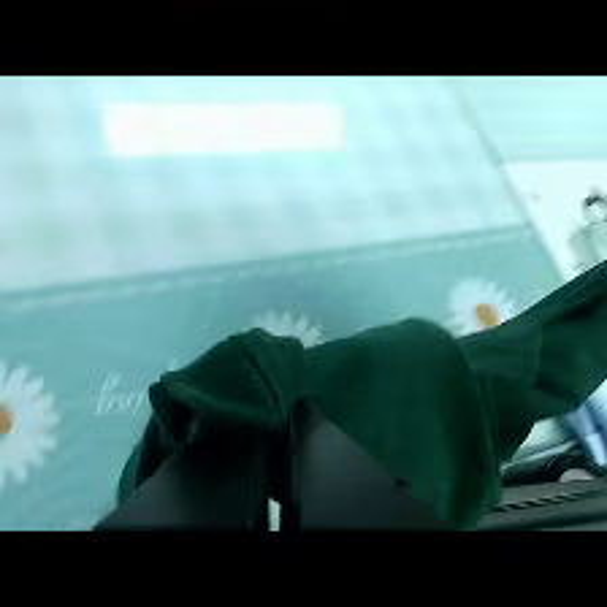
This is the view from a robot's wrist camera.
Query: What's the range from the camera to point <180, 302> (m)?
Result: 0.691m
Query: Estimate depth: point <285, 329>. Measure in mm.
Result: 731mm
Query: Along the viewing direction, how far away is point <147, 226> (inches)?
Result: 28.1in
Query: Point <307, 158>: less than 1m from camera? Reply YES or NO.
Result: YES
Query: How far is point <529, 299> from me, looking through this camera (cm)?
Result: 91.7cm
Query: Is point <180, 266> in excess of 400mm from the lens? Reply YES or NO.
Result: YES
